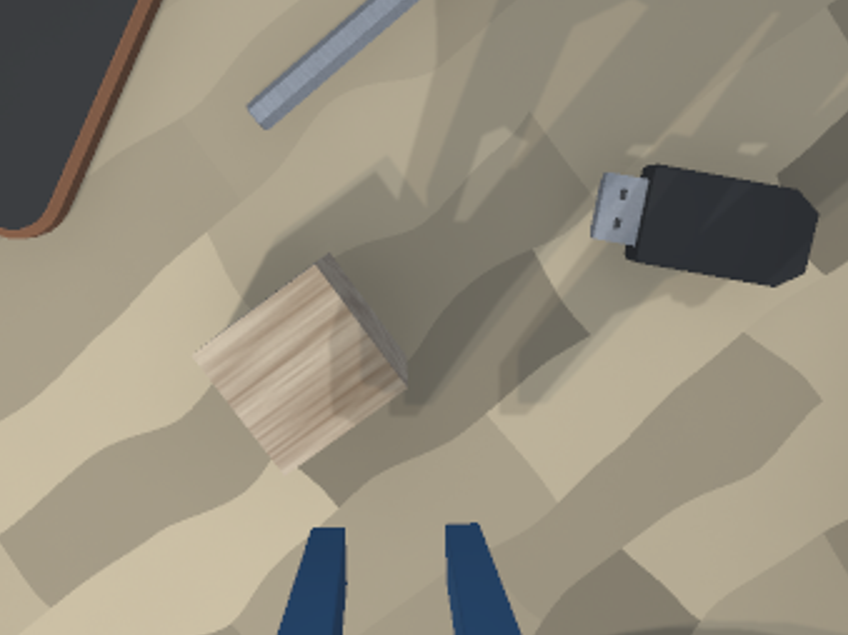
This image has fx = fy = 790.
> For the next grasp on the cube at [306, 363], shift left or shift right?
Left
> For the next grasp on the plug, shift left or shift right?
Right
> how far is the hand from the driver bit at the finger tips
Report lengths in meters.
Roughly 0.105 m
> How far must the end effector move forward until its tips are level with the plug in meters?
Roughly 0.027 m
> Checking: how far is the cube at [306, 363] from my camera right now in meters?
Roughly 0.146 m
